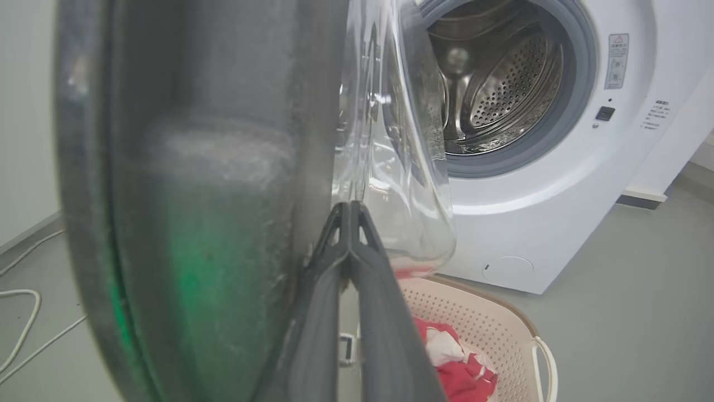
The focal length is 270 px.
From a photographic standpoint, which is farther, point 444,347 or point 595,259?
point 595,259

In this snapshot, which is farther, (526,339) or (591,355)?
(591,355)

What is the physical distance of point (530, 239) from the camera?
59.0 centimetres

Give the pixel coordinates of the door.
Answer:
[212, 195]

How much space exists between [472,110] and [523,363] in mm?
648

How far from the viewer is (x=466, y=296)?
545mm

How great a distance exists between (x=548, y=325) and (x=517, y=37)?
72.1 cm

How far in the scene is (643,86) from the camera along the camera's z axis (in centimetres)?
39.6

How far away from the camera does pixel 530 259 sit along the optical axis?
0.621 meters

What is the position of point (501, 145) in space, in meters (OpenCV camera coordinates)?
(0.299, -0.098, 0.553)

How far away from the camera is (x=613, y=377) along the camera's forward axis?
55.3cm

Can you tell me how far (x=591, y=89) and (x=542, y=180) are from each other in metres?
0.176

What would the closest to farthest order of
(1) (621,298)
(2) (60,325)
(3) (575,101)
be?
(3) (575,101) < (2) (60,325) < (1) (621,298)

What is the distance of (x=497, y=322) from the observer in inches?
20.82

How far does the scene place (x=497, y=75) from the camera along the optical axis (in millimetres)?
731

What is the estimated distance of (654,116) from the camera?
0.407 m

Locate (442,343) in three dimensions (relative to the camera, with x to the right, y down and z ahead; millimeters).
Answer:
(156, 268, 481)

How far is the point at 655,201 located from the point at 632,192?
133 millimetres
